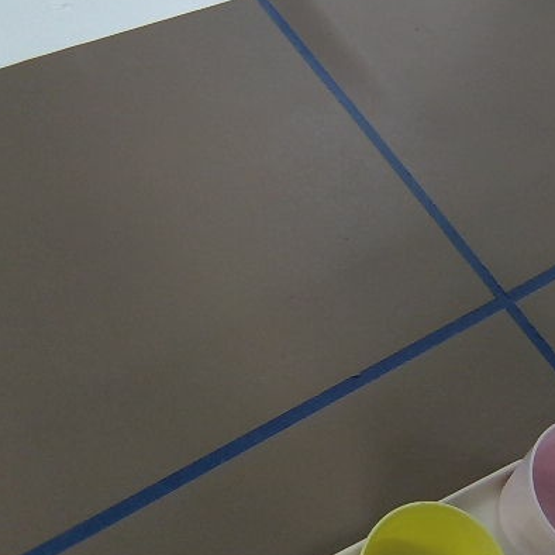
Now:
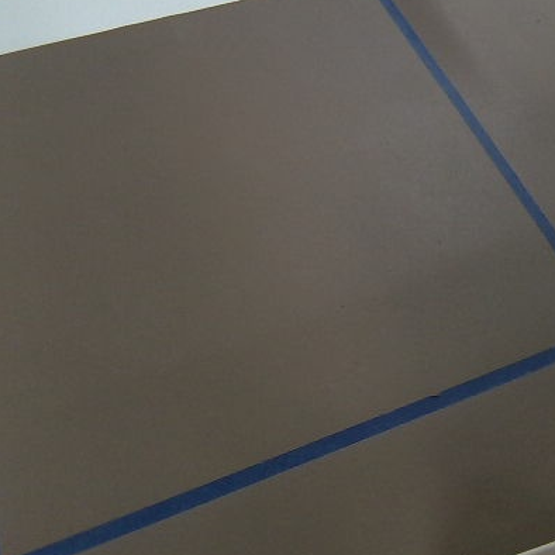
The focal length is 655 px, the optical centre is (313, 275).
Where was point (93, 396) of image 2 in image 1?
[42, 416]
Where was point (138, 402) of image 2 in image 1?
[85, 415]
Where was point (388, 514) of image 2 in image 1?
[324, 485]
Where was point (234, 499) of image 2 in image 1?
[185, 491]
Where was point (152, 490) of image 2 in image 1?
[108, 494]
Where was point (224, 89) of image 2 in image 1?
[133, 115]
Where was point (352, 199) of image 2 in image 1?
[265, 207]
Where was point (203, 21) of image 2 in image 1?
[106, 51]
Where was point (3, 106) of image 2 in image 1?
out of view
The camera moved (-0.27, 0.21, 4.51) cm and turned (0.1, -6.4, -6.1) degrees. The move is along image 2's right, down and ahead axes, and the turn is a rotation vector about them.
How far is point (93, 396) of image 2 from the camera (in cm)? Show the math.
In image 1: (42, 416)
Lens distortion: small
With the camera's turn undone = (42, 416) rotated by (-0.1, 6.4, 6.1) degrees = (111, 387)
Parallax in x = 111 - 93 = 18 px
Pixels from centre = 111 - 313 = -202 px
Depth = (focal length * move right - pixels from centre * move ahead) / parallax = (655 * (-0.27) - (-202) * 4.51) / 18 = (-176.85 - (-911.02)) / 18 = 734.17 / 18 = 40.8 cm
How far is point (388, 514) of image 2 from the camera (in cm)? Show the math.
In image 1: (324, 485)
Lens distortion: small
With the camera's turn undone = (324, 485) rotated by (-0.1, 6.4, 6.1) degrees = (375, 491)
Parallax in y = 491 - 514 = -23 px
Pixels from centre = 491 - 275 = 216 px
Depth = (focal length * move down - pixels from centre * move ahead) / parallax = (655 * 0.21 - 216 * 4.51) / (-23) = (137.55 - 974.16) / (-23) = -836.61 / (-23) = 36.4 cm
